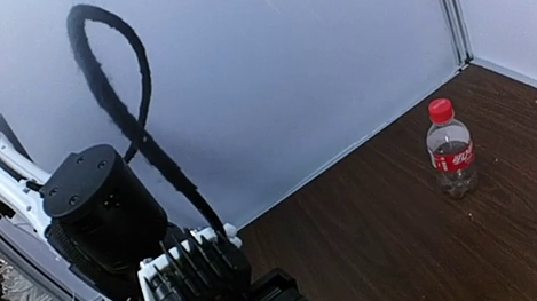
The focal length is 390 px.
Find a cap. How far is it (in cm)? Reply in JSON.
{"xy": [441, 108], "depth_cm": 47.2}
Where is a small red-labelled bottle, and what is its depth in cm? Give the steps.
Location: (451, 149)
Endpoints: (429, 154), (472, 141)
Apparent span = sqrt((472 - 429)^2 + (154 - 141)^2) = 45 px
Actual span: about 6.1 cm
Distance from the camera = focal length * actual span / apparent span = 390 * 6.1 / 45 = 52.9 cm
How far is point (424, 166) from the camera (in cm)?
62.9
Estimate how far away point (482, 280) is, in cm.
43.4
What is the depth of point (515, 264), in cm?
42.8
